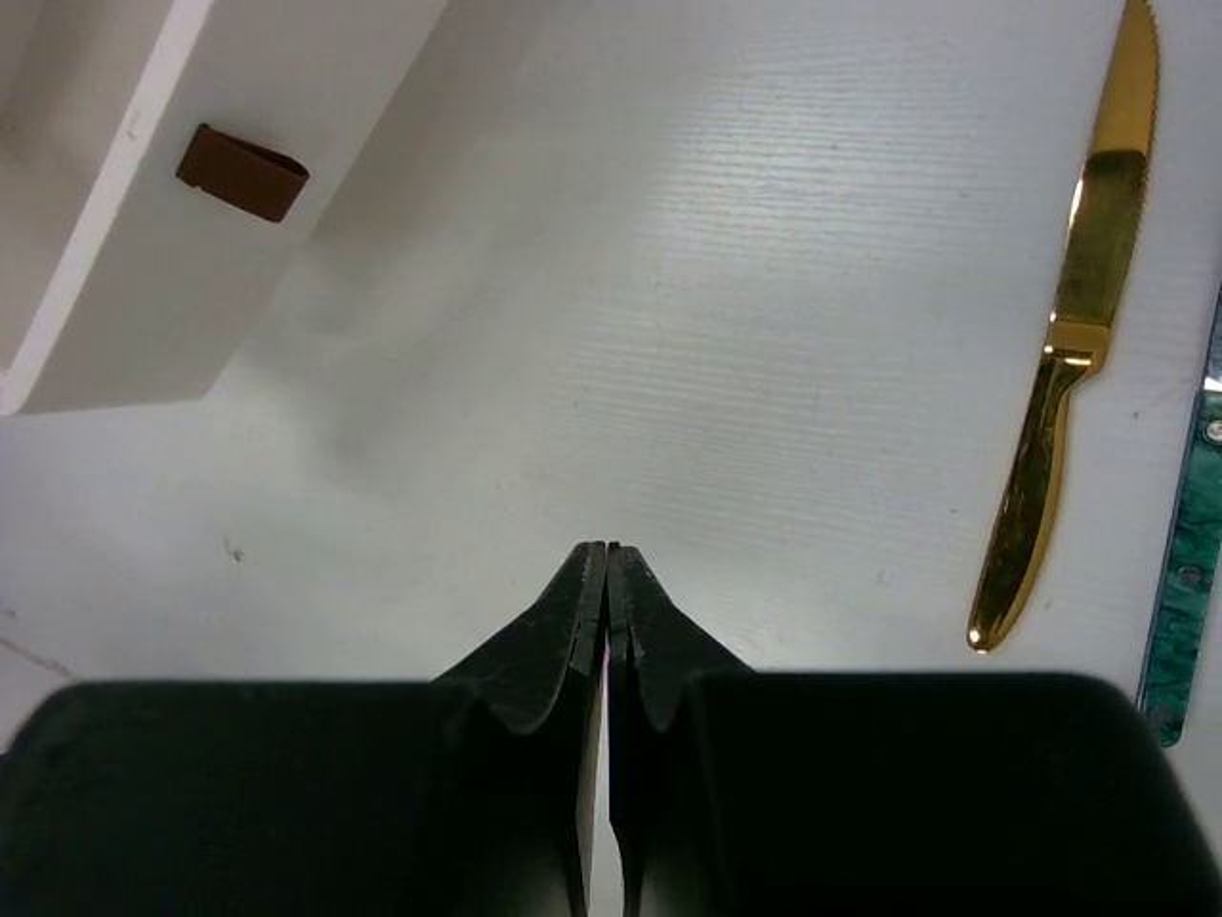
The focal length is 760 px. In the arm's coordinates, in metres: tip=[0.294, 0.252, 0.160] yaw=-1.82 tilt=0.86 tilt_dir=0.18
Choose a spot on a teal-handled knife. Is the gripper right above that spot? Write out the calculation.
Teal-handled knife: pixel (1177, 629)
Going straight down, the gripper lands at: (793, 471)
Gap right in the picture ≈ 0.124 m
Gap up in the picture ≈ -0.045 m
Picture right, in the arm's axes = (cos(yaw), sin(yaw)) = (cos(-1.82), sin(-1.82)) = (-0.247, -0.969)
Picture up, in the arm's axes = (-sin(yaw), cos(yaw)) = (0.969, -0.247)
Move = gap right · picture right + gap up · picture up = 0.124 · (-0.247, -0.969) + (-0.045) · (0.969, -0.247) = (-0.074, -0.109) m
New position = tip + move = (0.294, 0.252) + (-0.074, -0.109) = (0.220, 0.143) m
Distance to move = √((-0.074)² + (-0.109)²) = 0.132 m
Lined up (within 0.02 m)? 0.132 ≥ 0.02, so no
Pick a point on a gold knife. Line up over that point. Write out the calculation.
Gold knife: pixel (1104, 211)
Going straight down, the gripper lands at: (793, 471)
Gap right in the picture ≈ 0.098 m
Gap up in the picture ≈ 0.088 m
Picture right, in the arm's axes = (cos(yaw), sin(yaw)) = (cos(-1.82), sin(-1.82)) = (-0.247, -0.969)
Picture up, in the arm's axes = (-sin(yaw), cos(yaw)) = (0.969, -0.247)
Move = gap right · picture right + gap up · picture up = 0.098 · (-0.247, -0.969) + 0.088 · (0.969, -0.247) = (0.061, -0.117) m
New position = tip + move = (0.294, 0.252) + (0.061, -0.117) = (0.355, 0.135) m
Distance to move = √(0.061² + (-0.117)²) = 0.132 m
Lined up before the move (within 0.02 m)? 0.132 ≥ 0.02, so no
